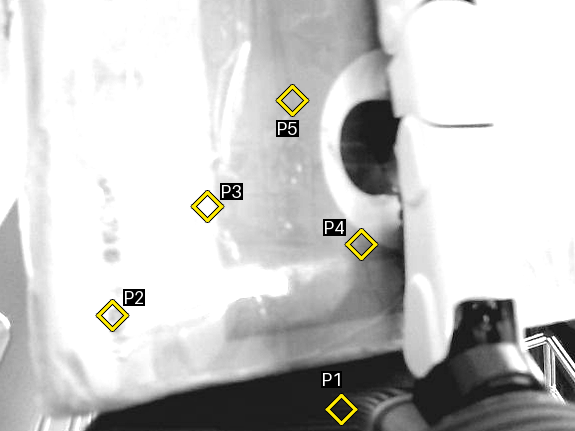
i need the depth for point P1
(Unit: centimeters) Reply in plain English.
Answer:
Relative to the camera, point P1 sits at a depth of 9.1 centimetres.
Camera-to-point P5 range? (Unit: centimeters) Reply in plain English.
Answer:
From the lens, point P5 is about 13.8 centimetres away.
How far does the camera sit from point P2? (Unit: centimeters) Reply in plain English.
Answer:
The distance from the camera to point P2 is 11.2 centimetres.
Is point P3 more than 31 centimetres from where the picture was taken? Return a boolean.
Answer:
False
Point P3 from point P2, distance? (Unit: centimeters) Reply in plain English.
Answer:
Between point P3 and point P2, the distance is 3.7 centimetres.
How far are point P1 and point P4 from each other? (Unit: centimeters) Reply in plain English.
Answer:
Point P4 lies at a distance from point P1 of about 5.6 centimetres.
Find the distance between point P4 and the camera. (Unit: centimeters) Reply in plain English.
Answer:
The camera's distance to point P4 comes out to 13.7 centimetres.
